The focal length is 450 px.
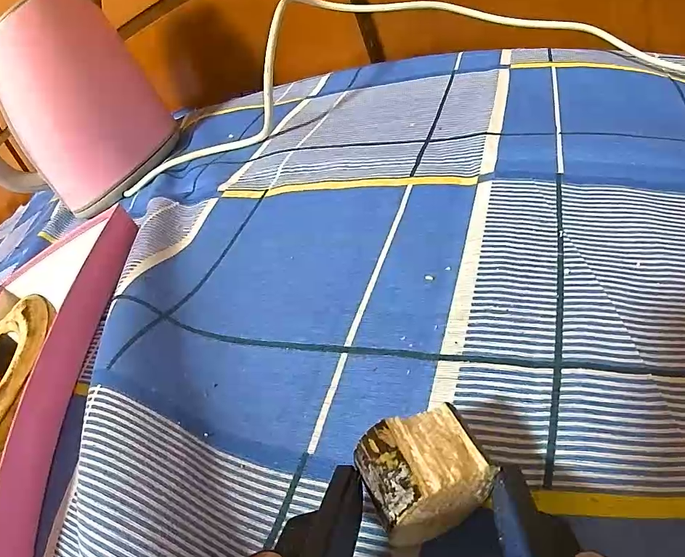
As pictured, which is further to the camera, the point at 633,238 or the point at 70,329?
the point at 70,329

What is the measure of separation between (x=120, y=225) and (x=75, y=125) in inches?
6.12

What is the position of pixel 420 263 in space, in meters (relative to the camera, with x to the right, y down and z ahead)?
(0.032, -0.006, 0.185)

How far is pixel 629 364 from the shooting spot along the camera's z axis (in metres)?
0.119

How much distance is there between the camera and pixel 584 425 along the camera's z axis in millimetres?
112

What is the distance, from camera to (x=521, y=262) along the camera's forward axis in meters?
0.166

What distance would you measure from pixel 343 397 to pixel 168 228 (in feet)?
0.604

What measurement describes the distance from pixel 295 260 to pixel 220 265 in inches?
1.78

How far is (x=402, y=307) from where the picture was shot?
0.559 feet

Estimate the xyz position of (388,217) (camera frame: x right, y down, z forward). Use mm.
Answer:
(22, -30, 215)

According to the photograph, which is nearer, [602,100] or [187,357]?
[187,357]

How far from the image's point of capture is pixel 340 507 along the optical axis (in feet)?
0.298

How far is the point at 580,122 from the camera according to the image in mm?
226

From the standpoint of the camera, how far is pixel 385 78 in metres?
0.356

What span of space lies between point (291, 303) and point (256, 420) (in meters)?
0.056

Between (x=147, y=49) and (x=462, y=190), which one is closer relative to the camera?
(x=462, y=190)

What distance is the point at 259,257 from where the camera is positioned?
22.5cm

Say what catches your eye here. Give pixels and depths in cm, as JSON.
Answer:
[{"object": "dark peel", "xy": [426, 481], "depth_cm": 9.4}, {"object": "tray", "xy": [51, 419], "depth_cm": 18.4}, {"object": "blue checked cloth", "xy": [654, 288], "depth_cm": 13.6}]
